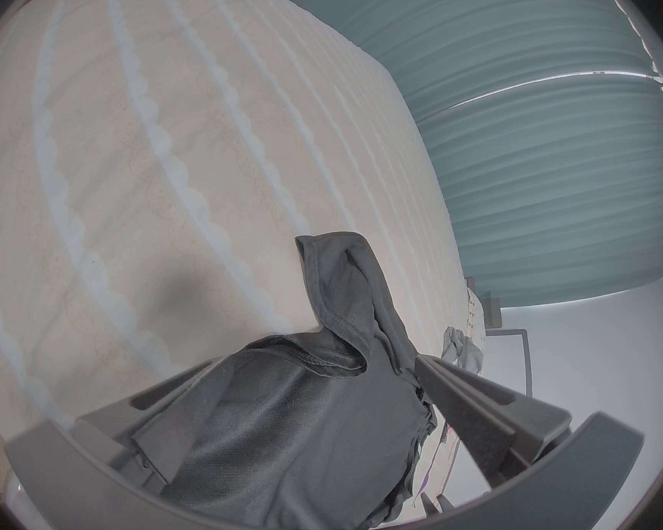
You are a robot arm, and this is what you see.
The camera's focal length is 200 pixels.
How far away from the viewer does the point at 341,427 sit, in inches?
6.9

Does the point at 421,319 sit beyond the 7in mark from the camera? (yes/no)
yes

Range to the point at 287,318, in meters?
0.158

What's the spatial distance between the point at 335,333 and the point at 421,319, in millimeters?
305

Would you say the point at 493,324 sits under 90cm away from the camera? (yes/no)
no

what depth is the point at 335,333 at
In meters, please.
0.172

